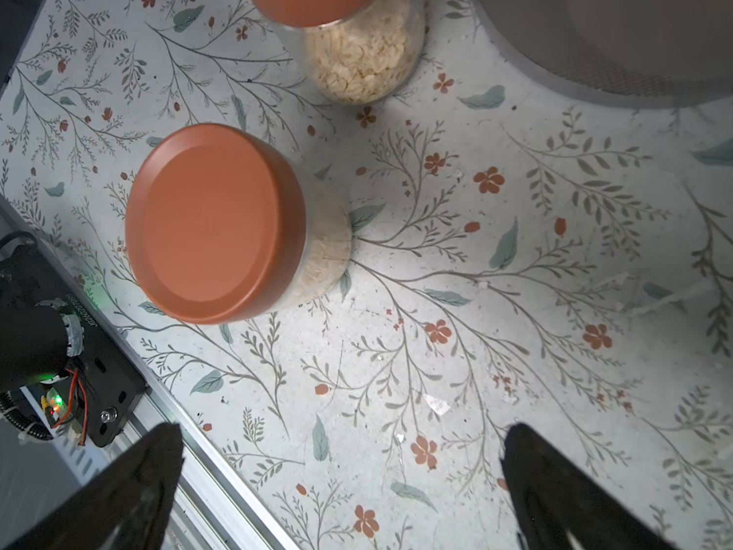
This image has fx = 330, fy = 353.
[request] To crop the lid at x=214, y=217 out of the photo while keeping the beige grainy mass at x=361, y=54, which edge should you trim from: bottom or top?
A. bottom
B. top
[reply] A.
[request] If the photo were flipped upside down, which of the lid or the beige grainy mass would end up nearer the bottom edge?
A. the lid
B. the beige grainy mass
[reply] B.
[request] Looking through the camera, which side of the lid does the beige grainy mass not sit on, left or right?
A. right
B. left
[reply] B.
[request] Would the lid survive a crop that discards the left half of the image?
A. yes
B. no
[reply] B.
